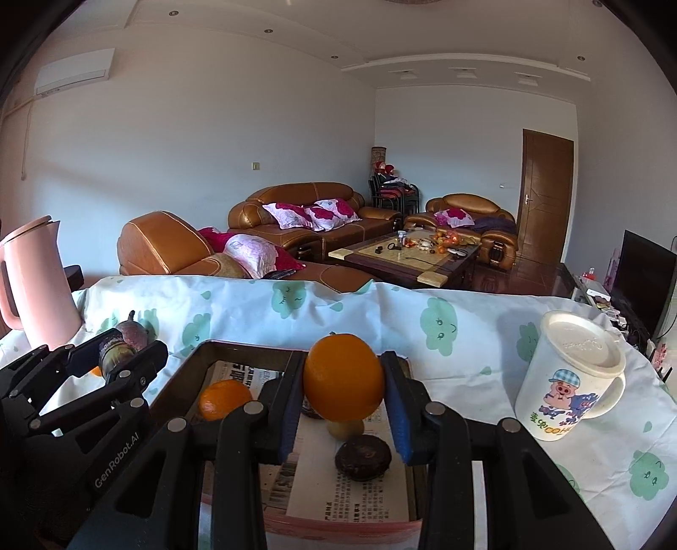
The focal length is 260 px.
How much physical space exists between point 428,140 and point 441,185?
82.0 cm

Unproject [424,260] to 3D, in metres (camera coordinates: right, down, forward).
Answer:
(0.543, -0.204, 1.640)

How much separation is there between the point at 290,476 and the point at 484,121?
4638 millimetres

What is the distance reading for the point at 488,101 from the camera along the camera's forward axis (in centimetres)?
281.3

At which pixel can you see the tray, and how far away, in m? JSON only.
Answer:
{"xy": [193, 360], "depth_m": 0.210}

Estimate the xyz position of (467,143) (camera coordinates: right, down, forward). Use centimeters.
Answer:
(201.7, -237.4, 331.5)

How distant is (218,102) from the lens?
1.905m

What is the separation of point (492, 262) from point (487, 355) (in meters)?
3.100

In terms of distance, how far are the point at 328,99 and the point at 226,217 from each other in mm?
2319

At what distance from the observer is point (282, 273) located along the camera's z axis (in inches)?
58.21

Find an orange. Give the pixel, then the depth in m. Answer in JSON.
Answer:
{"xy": [224, 398], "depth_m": 0.178}

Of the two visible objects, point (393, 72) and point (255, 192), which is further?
point (393, 72)

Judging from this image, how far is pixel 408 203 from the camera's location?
388.4 centimetres

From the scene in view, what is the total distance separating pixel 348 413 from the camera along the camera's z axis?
9.8 cm

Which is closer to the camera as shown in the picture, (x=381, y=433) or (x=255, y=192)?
(x=381, y=433)

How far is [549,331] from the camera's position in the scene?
0.530 feet

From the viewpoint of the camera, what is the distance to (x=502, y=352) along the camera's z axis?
24.4cm

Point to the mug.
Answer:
[569, 377]

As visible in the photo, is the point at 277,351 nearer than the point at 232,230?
Yes

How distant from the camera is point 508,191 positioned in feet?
10.631
